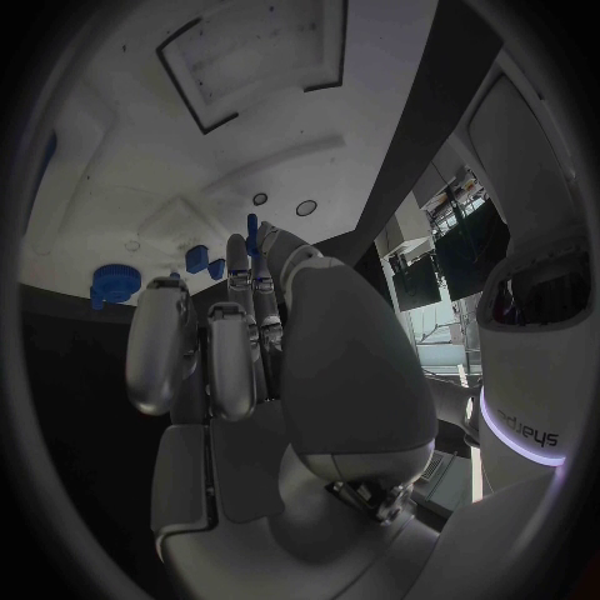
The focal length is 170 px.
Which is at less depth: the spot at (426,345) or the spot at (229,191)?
the spot at (229,191)
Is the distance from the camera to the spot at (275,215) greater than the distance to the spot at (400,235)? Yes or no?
no
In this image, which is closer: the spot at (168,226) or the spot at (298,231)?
the spot at (168,226)
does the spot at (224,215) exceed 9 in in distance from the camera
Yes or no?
no
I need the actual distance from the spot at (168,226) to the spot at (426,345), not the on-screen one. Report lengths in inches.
172.8 in
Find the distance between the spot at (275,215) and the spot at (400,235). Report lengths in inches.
60.1 in
